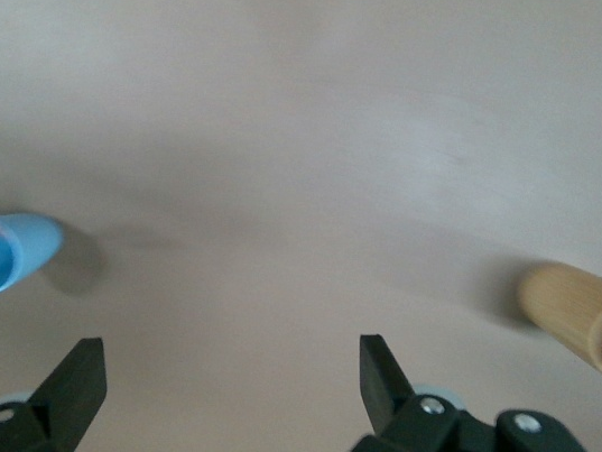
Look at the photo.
1. Advance the TCP 10 cm along its approach direction: would it remain short of the cup at (1, 250)? True or false?
true
2. How far should you strafe to line up with the cup at (1, 250)? Give it in centimetres.
Close to 28.2 cm left.
